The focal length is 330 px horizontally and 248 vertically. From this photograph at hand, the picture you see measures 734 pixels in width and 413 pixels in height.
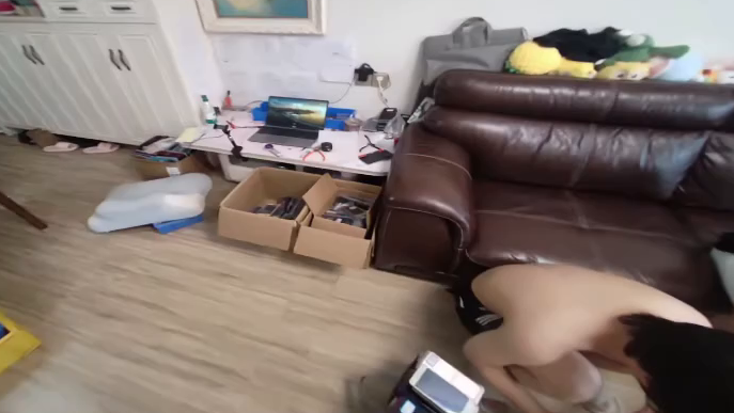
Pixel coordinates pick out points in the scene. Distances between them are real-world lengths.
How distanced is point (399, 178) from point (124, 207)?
4.004 ft

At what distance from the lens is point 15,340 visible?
1.165m

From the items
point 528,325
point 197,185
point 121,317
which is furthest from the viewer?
point 197,185

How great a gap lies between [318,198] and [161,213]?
75.2 centimetres

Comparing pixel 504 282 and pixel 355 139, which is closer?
pixel 504 282

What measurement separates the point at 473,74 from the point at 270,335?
1.641m

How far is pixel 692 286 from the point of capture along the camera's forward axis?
143.6 cm

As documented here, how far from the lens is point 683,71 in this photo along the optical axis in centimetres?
143.4

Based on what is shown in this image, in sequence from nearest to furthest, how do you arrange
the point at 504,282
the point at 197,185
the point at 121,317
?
the point at 504,282
the point at 121,317
the point at 197,185

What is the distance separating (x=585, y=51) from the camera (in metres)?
1.369

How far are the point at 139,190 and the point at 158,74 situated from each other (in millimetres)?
835

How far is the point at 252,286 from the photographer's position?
4.770 feet

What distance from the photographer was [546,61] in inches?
55.22

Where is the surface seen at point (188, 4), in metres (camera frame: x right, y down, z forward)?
(-0.851, -1.278, 1.294)

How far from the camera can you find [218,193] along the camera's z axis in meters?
1.989

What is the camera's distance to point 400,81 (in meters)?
1.644

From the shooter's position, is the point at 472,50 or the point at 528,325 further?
the point at 472,50

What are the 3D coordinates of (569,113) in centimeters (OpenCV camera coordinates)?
(81.5, -51.9, 146.1)

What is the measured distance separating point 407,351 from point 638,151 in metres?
1.433

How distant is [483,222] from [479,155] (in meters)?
0.414

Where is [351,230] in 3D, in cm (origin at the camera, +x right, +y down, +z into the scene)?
(-8.3, 12.7, 149.4)

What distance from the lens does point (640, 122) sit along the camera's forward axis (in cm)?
148.9
